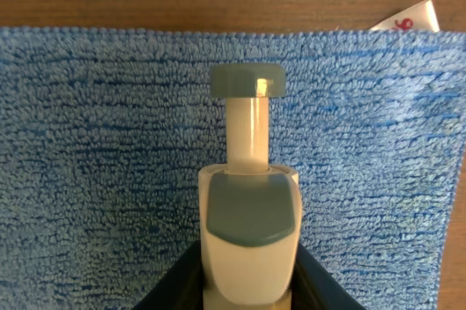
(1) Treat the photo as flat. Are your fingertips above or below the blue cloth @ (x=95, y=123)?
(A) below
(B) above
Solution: A
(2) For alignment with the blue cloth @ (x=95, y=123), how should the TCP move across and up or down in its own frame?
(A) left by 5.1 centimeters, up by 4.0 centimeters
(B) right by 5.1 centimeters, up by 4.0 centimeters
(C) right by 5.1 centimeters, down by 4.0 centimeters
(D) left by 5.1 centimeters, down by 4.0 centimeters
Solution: A
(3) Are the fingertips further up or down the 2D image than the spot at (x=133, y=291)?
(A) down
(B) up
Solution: B
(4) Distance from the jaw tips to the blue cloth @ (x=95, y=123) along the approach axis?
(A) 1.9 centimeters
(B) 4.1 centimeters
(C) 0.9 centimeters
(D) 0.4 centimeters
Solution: A
